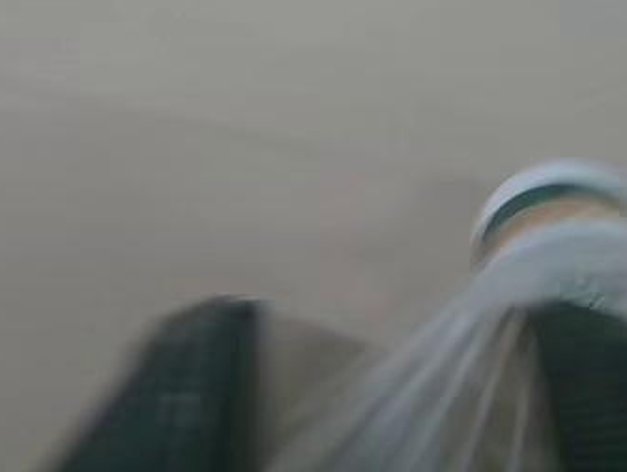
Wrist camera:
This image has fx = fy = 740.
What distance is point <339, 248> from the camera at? Roughly 11.9cm
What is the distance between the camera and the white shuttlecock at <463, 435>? Roughly 9.4cm
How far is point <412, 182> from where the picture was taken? Roughly 13.2cm
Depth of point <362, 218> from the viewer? Roughly 12.5cm
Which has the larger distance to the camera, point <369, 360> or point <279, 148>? Point <279, 148>
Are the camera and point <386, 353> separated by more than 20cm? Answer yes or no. No
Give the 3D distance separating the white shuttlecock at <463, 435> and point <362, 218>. Roughly 4.3cm
